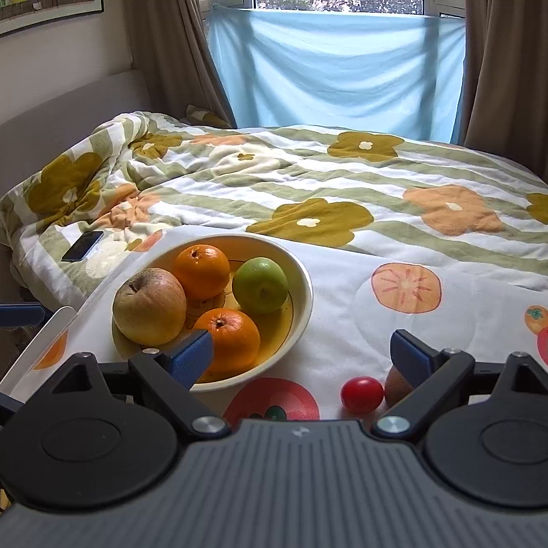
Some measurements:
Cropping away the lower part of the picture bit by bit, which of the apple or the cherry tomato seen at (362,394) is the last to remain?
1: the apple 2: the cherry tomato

1: the apple

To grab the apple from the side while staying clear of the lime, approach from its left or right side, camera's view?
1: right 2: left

2: left

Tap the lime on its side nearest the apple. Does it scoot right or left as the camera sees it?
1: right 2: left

1: right

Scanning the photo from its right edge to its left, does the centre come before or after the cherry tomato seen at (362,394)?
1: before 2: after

2: after

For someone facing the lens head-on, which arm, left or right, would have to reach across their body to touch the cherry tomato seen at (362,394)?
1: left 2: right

2: right

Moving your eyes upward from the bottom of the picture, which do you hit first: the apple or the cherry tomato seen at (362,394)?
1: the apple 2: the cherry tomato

2: the cherry tomato

